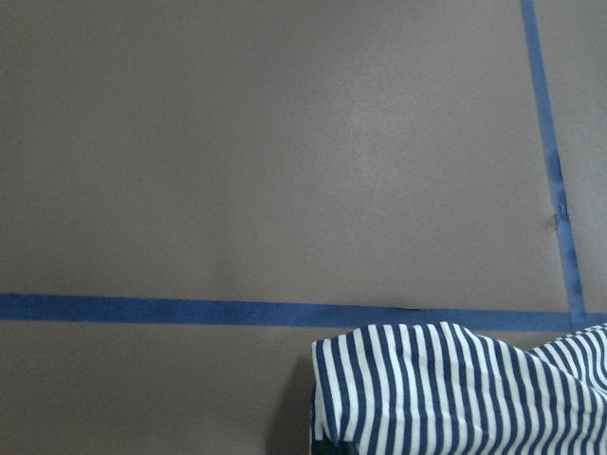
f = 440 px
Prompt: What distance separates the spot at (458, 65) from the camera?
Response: 0.247 meters.

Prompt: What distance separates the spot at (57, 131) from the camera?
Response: 0.184 meters.

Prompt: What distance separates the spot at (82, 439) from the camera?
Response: 0.158 meters.

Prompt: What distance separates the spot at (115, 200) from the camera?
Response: 0.183 meters.

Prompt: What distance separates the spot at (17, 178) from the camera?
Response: 0.175 meters.

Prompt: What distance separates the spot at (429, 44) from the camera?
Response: 0.246 meters.

